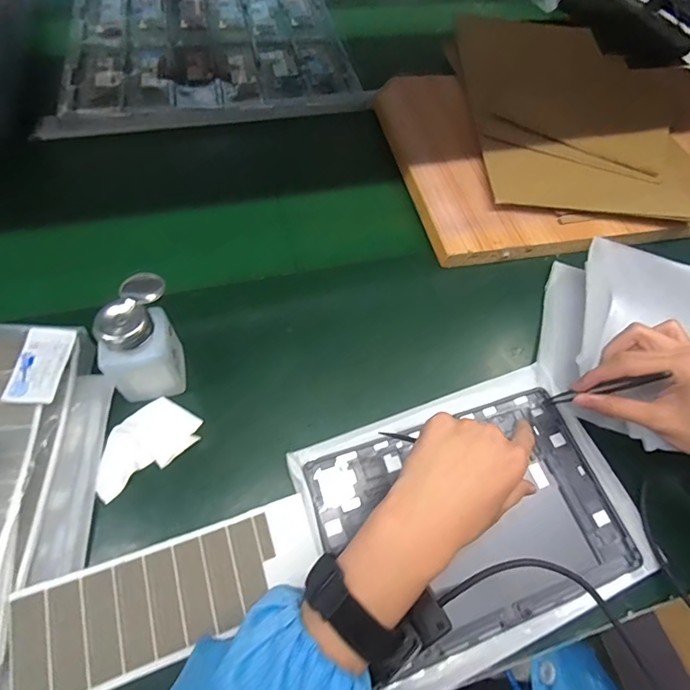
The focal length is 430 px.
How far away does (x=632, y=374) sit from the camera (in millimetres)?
356

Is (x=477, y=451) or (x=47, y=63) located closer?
(x=477, y=451)

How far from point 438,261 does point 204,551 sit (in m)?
0.38

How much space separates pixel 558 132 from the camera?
0.73 m

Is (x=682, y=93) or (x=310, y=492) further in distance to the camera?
(x=682, y=93)

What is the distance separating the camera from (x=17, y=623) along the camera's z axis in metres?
0.32

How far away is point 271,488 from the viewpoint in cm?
39.3

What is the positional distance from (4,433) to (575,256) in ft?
2.02

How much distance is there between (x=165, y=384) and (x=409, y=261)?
0.30 meters

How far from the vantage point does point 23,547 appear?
0.34m

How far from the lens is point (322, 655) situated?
9.97 inches

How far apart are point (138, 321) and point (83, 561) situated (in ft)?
0.63

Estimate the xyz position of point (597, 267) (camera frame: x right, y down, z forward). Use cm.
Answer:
(26.3, -8.2, 45.2)

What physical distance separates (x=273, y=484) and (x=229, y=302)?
0.626ft

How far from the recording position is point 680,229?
0.55 m

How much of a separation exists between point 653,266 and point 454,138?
0.31m

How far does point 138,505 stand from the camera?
14.57 inches

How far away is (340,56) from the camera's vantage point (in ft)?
2.33

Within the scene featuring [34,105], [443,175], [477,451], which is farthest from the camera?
[34,105]

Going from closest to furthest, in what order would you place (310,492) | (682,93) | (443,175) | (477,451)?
(477,451)
(310,492)
(443,175)
(682,93)

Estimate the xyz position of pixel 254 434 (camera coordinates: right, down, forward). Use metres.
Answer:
(-0.085, 0.083, 0.413)

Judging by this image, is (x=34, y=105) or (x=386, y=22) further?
(x=386, y=22)

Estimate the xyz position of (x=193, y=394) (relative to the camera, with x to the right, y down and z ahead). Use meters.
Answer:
(-0.144, 0.046, 0.414)
